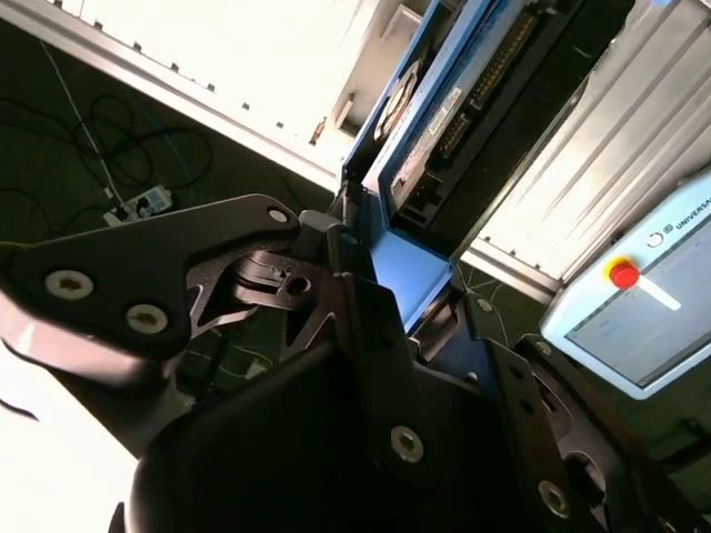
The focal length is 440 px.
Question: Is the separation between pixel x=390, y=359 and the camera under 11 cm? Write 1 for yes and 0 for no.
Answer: 1

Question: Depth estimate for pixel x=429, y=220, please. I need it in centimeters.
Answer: About 12.7 cm.

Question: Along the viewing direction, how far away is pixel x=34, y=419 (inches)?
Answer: Depth: 2.7 in.

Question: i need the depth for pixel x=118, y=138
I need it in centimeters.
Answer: It's 128.4 cm away.

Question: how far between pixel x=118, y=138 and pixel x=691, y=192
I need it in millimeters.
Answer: It's about 1367 mm.

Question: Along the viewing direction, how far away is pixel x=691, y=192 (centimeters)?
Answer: Looks like 46.7 cm.

